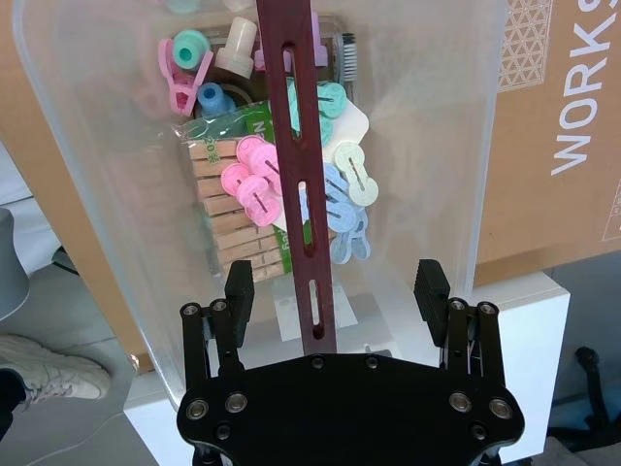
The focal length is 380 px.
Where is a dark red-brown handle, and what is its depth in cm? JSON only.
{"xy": [285, 21], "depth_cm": 12.6}
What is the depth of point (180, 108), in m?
0.28
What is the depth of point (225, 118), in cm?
27.6
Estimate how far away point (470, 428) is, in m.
0.10
